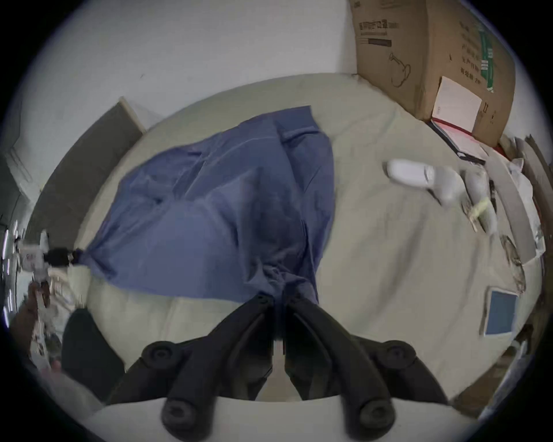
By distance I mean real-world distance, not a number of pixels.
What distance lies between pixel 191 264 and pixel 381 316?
8.66 inches

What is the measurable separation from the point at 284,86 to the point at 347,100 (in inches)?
12.35

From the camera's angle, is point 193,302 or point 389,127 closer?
point 193,302

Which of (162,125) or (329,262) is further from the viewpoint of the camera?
(162,125)

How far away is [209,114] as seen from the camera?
1.588 feet

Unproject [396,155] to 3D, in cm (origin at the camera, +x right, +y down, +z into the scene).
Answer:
(20.6, -11.4, 21.7)

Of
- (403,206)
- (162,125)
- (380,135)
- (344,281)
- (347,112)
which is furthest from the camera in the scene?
(162,125)

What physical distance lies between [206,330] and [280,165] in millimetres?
219

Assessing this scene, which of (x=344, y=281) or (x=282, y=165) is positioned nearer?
(x=344, y=281)

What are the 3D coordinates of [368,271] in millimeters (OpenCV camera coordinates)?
(94, 52, 146)

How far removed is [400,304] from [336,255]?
89 millimetres

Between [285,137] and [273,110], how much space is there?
206 mm

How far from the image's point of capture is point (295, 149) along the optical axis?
232 mm

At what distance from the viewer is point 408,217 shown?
0.535 feet

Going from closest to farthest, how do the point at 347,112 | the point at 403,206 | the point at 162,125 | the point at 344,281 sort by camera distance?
the point at 344,281 < the point at 403,206 < the point at 347,112 < the point at 162,125

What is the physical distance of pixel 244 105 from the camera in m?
0.451

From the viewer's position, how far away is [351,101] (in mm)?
347

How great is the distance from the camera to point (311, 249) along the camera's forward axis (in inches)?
6.30

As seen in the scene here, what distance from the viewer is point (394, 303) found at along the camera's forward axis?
12.3cm

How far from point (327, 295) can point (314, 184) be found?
13.0 cm

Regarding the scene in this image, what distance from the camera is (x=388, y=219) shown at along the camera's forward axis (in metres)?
0.168

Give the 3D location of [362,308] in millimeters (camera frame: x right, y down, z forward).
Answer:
(83, 84, 130)

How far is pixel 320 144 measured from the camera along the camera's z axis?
0.238 metres
